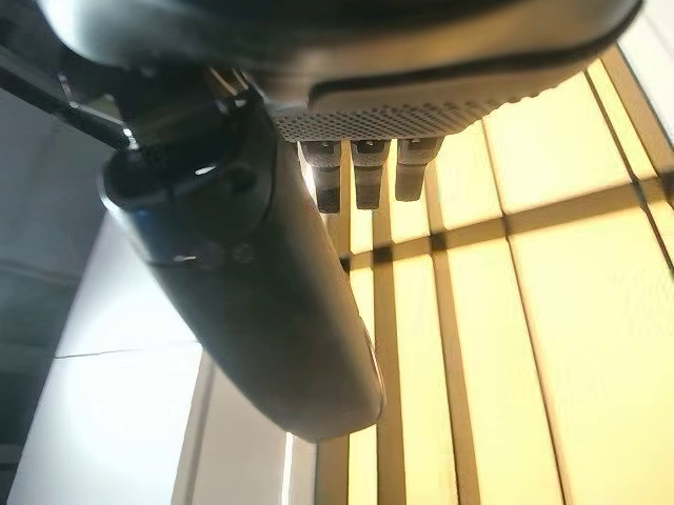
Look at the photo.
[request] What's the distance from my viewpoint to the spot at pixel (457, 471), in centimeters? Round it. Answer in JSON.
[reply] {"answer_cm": 57}
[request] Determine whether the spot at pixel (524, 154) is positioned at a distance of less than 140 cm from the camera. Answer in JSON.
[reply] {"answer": true}
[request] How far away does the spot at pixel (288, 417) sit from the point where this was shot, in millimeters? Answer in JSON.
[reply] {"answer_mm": 100}
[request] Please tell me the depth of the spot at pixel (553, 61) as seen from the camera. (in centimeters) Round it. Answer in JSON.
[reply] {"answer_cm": 5}
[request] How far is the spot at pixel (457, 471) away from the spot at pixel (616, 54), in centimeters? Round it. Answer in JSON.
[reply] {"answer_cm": 89}
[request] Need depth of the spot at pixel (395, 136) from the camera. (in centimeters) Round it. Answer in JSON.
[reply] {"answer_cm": 8}
